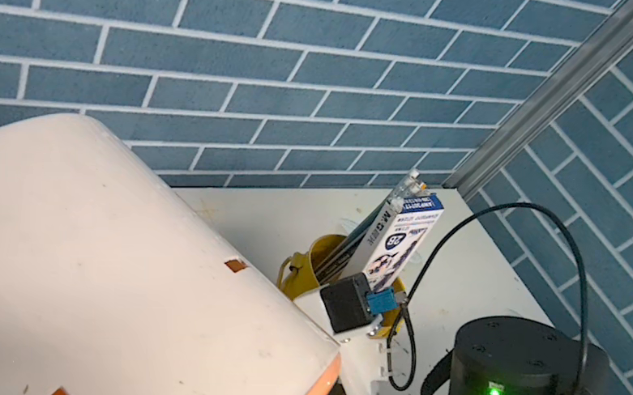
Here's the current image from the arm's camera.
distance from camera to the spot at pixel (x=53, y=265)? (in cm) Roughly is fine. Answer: 19 cm.
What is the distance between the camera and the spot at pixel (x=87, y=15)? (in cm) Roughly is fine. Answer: 44 cm.
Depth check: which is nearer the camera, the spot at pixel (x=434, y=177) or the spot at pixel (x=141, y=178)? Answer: The spot at pixel (x=141, y=178).
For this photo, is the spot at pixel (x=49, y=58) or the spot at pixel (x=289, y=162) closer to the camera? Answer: The spot at pixel (x=49, y=58).
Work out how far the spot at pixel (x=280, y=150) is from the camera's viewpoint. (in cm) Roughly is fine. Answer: 71 cm.
